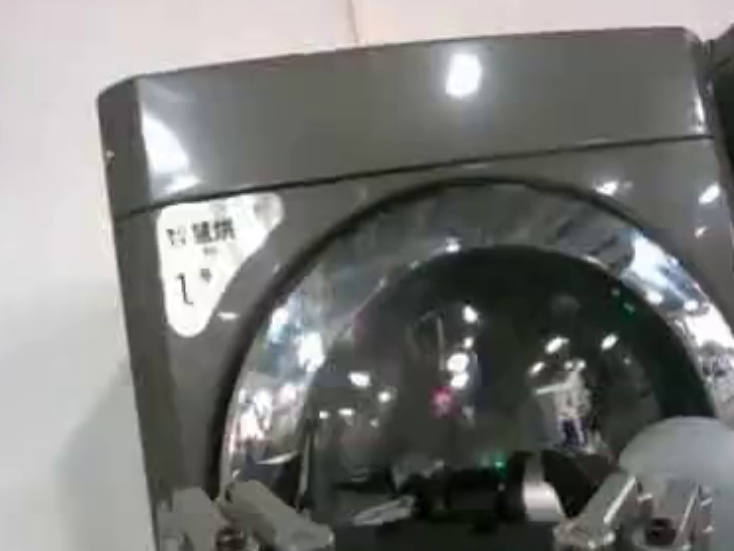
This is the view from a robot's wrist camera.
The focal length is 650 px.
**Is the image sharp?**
No, it's somewhat blurry

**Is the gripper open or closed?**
The gripper is open.

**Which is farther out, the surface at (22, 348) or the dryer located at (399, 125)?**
surface at (22, 348)

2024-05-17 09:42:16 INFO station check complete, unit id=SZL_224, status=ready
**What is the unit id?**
SZL_224

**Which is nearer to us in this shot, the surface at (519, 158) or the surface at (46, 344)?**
surface at (519, 158)

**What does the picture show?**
A dark grey front-loading laundry machine with a shiny round door and a white label, seen above the gripper's fingers.

